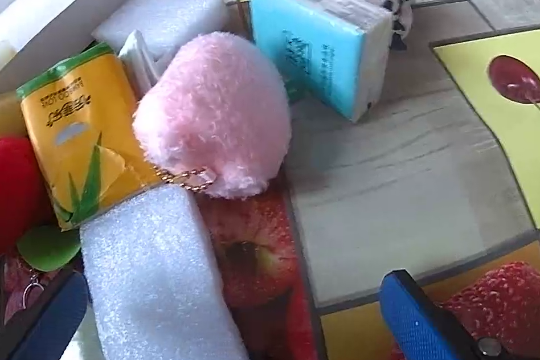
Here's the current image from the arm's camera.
To put the yellow tissue pack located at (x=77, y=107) where the pink plush is, should it go right or left in the photo? right
Can you tell me if the pink plush is too wide for a gripper that opens to 11 centimeters? True or false? false
